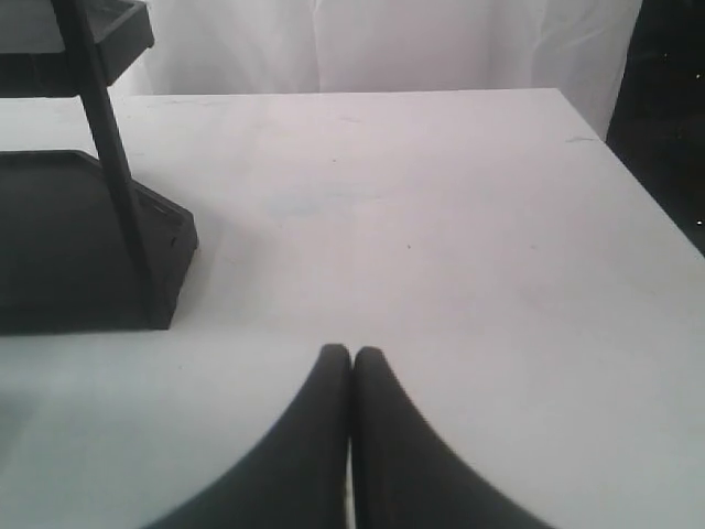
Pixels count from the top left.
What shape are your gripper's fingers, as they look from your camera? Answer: They look long and tapered, narrowing to rounded tips.
At what distance from the camera does the surface at (681, 309) appear, in centimeters? Return JSON. Answer: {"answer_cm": 36.9}
How far back from the lens is the table @ (441, 198), in centimeters? Return JSON. Answer: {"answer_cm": 50.1}
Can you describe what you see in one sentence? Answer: A mostly bare white table with a black rack-like object at its left side, a pale sheet behind it, and two dark gripper fingers in the foreground.
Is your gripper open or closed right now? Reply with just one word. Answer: Closed
